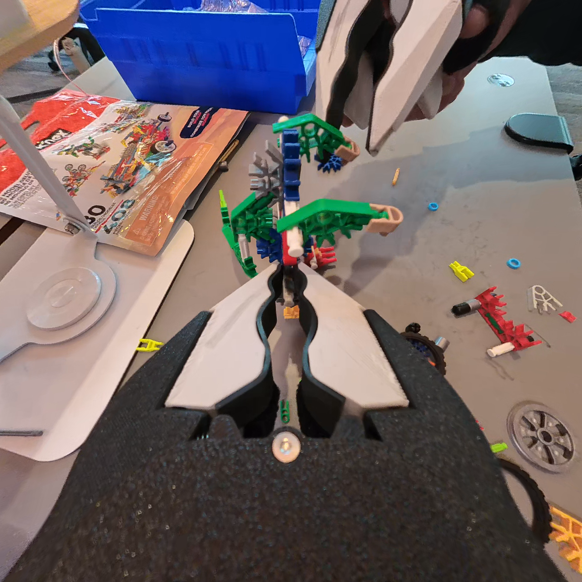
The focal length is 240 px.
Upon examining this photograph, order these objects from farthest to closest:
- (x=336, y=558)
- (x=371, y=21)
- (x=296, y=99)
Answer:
(x=296, y=99) > (x=371, y=21) > (x=336, y=558)

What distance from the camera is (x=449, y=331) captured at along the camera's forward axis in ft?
0.66

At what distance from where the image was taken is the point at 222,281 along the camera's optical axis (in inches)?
9.14

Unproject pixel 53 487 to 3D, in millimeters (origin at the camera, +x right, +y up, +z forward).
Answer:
(-161, -133, 165)

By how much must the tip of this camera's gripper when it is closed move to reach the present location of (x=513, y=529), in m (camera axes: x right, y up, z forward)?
(0.040, -0.058, -0.108)

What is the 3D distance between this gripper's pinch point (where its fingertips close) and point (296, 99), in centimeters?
30.1

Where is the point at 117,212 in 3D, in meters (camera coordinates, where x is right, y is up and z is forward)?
(-0.191, 0.087, 0.269)

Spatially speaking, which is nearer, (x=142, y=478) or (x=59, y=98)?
(x=142, y=478)

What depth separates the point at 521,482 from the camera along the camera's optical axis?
6.05 inches

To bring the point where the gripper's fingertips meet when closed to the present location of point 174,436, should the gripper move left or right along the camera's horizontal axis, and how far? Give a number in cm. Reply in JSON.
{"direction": "left", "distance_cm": 2.7}

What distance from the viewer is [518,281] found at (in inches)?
8.55

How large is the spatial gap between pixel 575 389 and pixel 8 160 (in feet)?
2.12

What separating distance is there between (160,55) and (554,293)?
20.36 inches

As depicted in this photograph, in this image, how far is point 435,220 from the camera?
0.829 ft

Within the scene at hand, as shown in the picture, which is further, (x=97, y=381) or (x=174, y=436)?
(x=97, y=381)

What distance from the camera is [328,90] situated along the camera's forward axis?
138 mm

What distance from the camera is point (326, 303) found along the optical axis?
0.326 ft

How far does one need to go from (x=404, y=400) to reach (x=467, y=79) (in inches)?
20.60

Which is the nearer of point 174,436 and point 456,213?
point 174,436

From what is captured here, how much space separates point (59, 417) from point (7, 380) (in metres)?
0.06

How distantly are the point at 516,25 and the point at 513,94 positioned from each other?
0.756 ft

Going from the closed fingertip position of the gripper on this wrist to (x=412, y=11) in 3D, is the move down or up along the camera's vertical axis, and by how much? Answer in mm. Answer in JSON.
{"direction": "up", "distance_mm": 115}

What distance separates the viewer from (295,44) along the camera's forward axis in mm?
273

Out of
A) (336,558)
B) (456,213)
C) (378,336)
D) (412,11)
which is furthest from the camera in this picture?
(456,213)

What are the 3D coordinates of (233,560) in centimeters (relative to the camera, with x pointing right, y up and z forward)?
(-0.9, -4.2, 3.8)

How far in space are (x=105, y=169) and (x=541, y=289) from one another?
0.48m

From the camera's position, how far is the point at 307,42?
370mm
